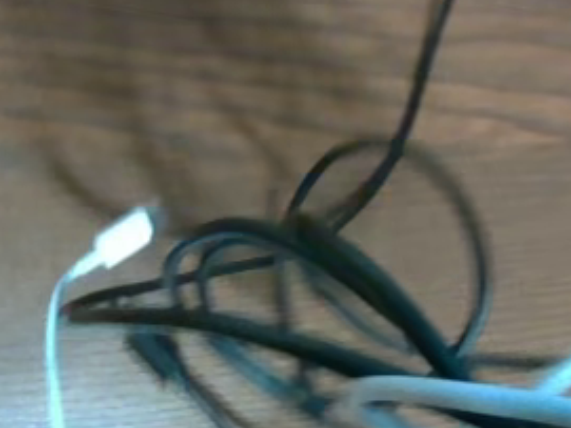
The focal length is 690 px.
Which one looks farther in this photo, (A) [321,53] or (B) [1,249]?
(A) [321,53]

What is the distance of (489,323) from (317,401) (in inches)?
3.87

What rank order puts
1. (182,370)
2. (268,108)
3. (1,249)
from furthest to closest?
1. (268,108)
2. (182,370)
3. (1,249)

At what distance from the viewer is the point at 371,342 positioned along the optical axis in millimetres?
331

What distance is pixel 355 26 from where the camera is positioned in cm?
33.7

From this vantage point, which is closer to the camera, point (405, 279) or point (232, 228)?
point (232, 228)

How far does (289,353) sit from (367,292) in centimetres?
4.8

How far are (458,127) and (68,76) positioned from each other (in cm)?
18.9

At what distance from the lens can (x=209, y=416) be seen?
0.301 metres

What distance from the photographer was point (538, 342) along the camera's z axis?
14.30 inches

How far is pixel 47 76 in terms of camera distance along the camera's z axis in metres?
0.285

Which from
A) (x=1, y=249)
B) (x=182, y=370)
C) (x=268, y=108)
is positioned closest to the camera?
(x=1, y=249)

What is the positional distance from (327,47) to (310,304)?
0.121m

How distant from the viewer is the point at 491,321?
35.4 cm

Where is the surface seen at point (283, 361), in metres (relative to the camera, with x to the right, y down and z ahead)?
(-0.002, 0.068, 0.315)

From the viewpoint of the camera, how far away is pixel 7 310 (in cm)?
27.3

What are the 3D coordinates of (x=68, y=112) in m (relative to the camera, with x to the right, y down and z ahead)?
(-0.094, -0.043, 0.287)

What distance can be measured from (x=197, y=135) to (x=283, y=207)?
0.051 m

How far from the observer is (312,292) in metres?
0.322

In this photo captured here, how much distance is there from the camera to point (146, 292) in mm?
294

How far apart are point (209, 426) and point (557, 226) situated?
20.5 centimetres

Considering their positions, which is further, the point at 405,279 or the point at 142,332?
the point at 405,279

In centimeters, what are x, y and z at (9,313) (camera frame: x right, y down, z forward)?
(-11.6, 4.1, 27.3)
